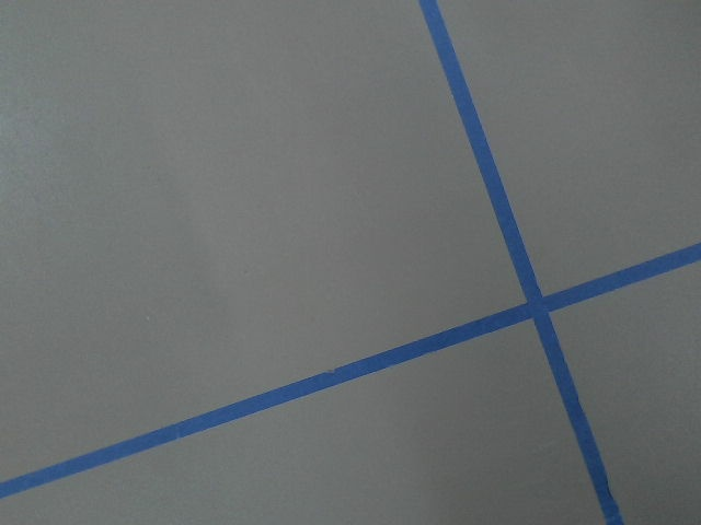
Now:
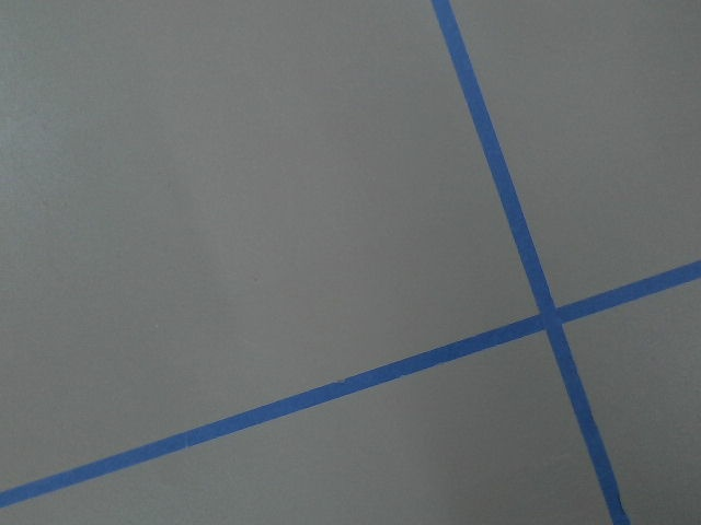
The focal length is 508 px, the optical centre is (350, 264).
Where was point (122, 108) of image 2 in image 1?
[112, 103]
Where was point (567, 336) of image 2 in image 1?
[554, 324]
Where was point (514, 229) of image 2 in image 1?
[500, 219]
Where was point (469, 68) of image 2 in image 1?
[454, 60]
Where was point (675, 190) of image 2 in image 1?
[658, 180]
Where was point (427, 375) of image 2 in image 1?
[416, 365]
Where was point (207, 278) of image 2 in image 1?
[197, 270]
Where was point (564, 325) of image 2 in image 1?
[551, 314]
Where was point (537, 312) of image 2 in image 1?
[524, 301]
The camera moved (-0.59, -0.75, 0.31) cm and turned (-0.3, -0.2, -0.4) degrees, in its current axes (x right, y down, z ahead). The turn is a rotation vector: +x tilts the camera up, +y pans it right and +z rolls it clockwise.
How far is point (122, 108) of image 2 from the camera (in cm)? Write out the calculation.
Match in image 1: (112, 103)
Lens distortion: small
With the camera's turn undone = (112, 103) rotated by (0.3, 0.2, 0.4) degrees = (115, 99)
Parallax in y = 99 - 108 = -9 px, too small to triangulate
Estimated depth ≈ 32.7 cm
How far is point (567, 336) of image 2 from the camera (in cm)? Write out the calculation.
Match in image 1: (554, 324)
Lens distortion: small
With the camera's turn undone = (554, 324) rotated by (0.3, 0.2, 0.4) degrees = (556, 323)
Parallax in y = 323 - 336 = -13 px
Pixels from centre = 323 - 264 = 59 px
Depth = (focal length · move down - pixels from centre · move ahead) / parallax = (508 · (-0.75) - 59 · 0.31) / (-13) = (-381 - 18.29) / (-13) = -399.29 / (-13) = 30.7 cm
